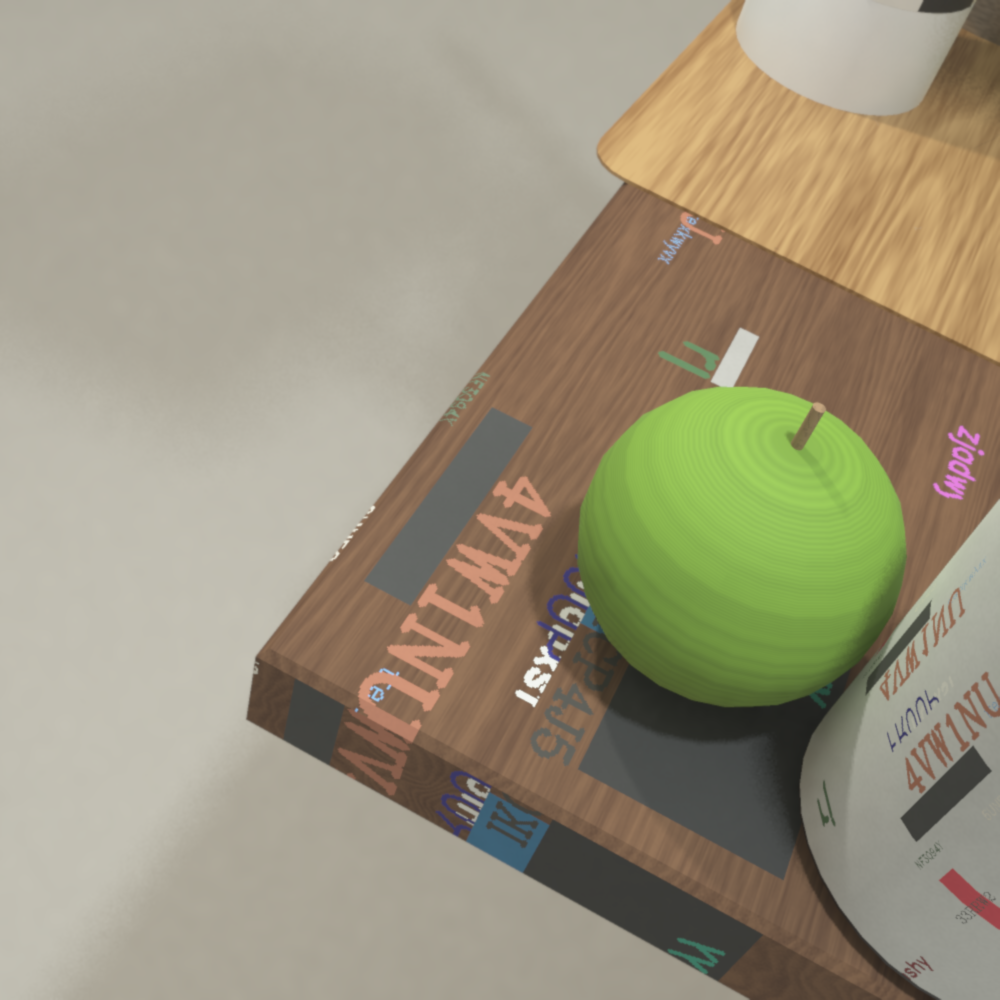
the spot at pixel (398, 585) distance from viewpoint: 26.8 cm
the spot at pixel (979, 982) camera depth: 22.0 cm
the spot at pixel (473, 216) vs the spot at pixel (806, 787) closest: the spot at pixel (806, 787)
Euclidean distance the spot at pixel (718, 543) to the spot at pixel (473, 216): 136.2 cm
